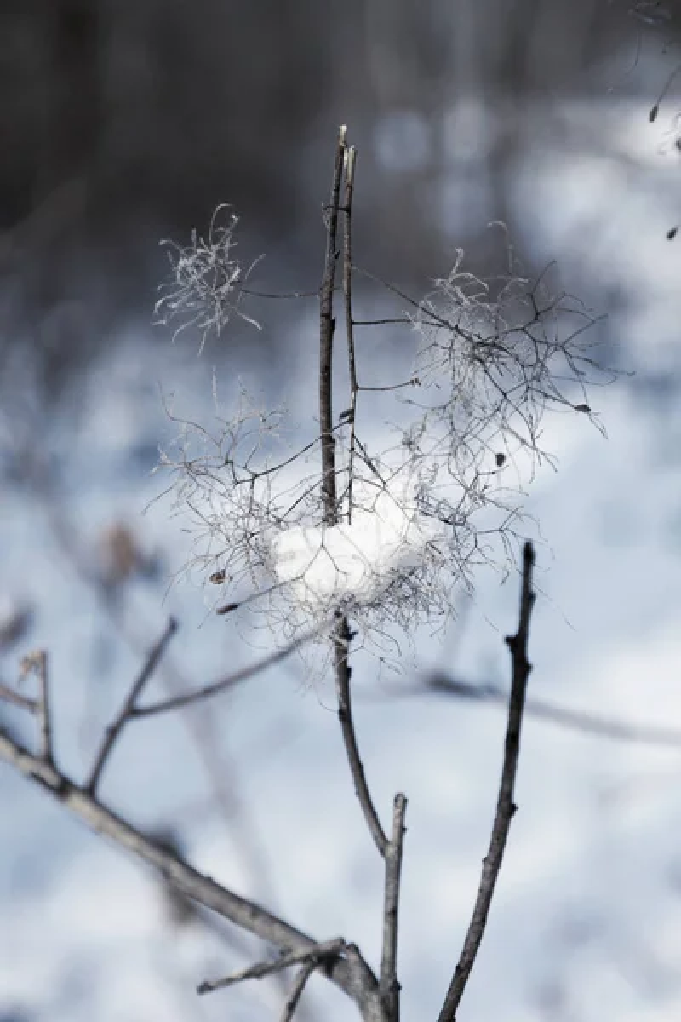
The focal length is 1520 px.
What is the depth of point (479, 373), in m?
0.538
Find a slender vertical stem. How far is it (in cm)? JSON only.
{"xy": [349, 312], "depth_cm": 48.0}
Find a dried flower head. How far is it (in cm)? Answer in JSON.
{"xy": [205, 280], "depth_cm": 54.7}
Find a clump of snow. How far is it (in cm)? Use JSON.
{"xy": [356, 547], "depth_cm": 53.2}
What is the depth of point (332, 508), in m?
0.530
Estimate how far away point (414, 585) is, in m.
0.549
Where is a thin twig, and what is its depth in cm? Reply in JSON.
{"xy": [331, 459], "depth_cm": 52.0}
